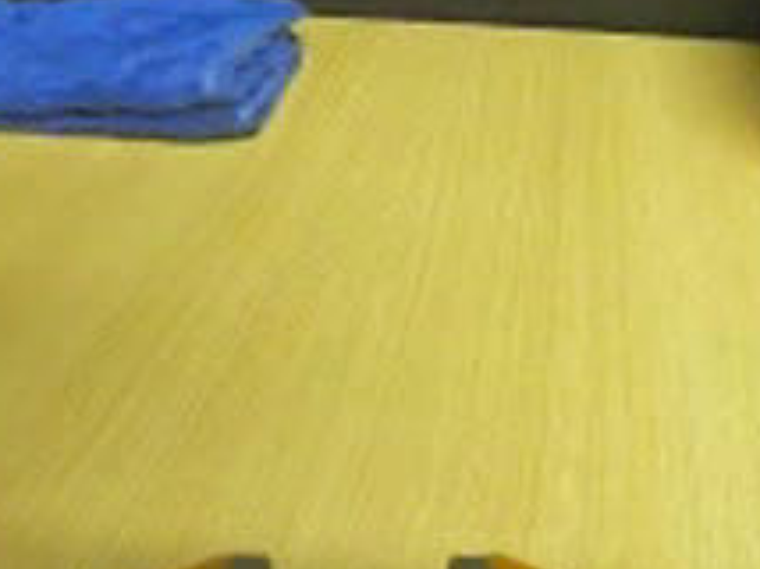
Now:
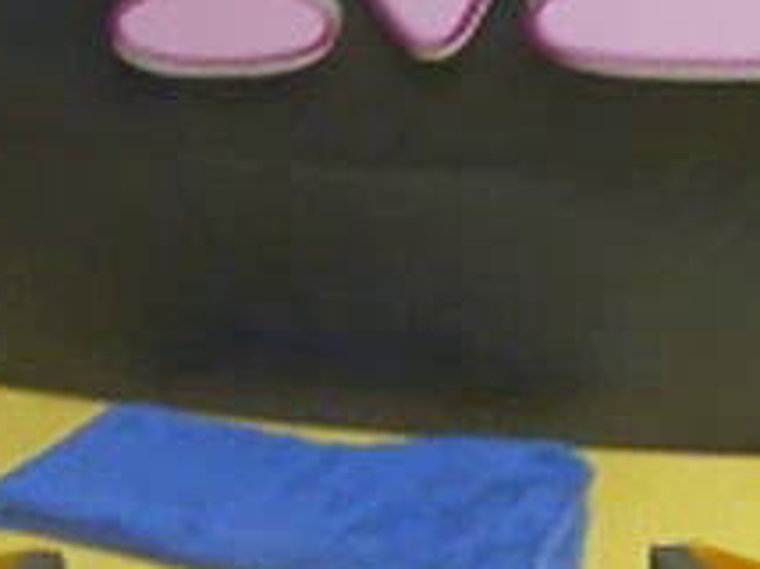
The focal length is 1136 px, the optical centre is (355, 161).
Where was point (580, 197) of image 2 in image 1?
out of view
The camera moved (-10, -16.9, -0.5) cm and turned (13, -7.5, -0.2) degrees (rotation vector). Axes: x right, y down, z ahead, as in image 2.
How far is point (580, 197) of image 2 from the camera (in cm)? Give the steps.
Same point in image 1: out of view, so can't triangulate
Depth ≈ 58.8 cm
